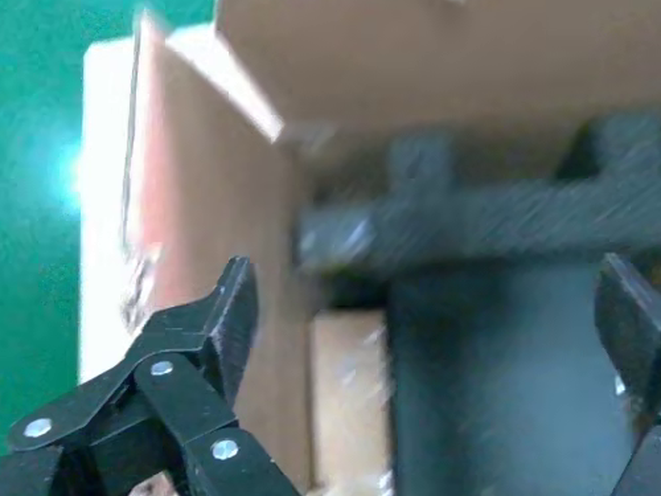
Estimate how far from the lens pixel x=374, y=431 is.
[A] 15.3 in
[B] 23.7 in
A
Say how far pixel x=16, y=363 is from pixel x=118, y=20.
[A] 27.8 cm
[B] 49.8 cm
A
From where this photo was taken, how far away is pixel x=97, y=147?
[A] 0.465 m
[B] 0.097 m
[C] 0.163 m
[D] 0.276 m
A
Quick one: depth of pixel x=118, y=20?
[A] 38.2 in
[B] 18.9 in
B
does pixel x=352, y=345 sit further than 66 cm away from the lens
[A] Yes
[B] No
B
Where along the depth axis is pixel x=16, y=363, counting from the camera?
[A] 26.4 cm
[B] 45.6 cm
B
